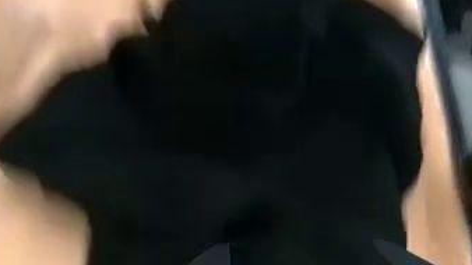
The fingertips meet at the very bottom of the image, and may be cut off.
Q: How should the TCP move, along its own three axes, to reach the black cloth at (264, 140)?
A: left by 4 mm / down by 20 mm / forward by 202 mm
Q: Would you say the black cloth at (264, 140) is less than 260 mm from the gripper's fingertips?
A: yes
